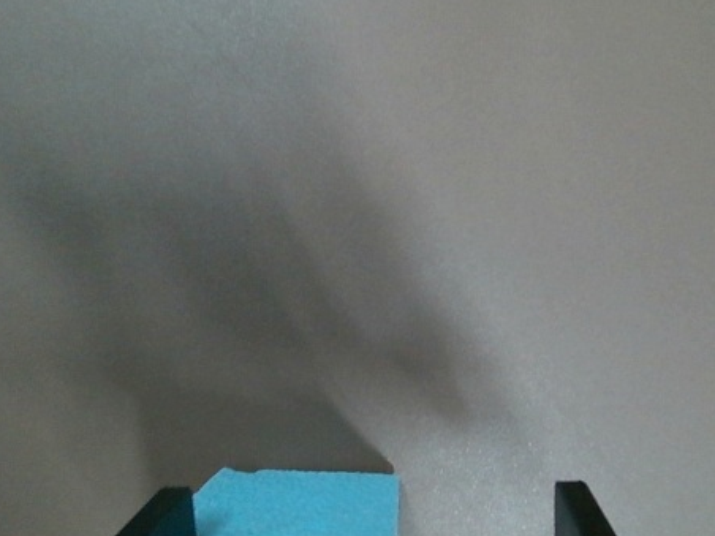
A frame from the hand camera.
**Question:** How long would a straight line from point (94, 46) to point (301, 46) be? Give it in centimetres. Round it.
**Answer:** Approx. 7 centimeters

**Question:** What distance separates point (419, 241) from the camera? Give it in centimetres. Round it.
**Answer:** Approx. 20 centimeters

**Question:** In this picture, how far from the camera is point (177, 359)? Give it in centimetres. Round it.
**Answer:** Approx. 20 centimeters

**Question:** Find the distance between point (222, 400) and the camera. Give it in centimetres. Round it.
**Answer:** Approx. 20 centimeters

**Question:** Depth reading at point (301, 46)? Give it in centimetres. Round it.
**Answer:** Approx. 21 centimeters

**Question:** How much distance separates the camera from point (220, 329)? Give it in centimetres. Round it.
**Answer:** Approx. 20 centimeters

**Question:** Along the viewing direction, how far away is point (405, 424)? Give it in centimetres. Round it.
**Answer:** Approx. 20 centimeters

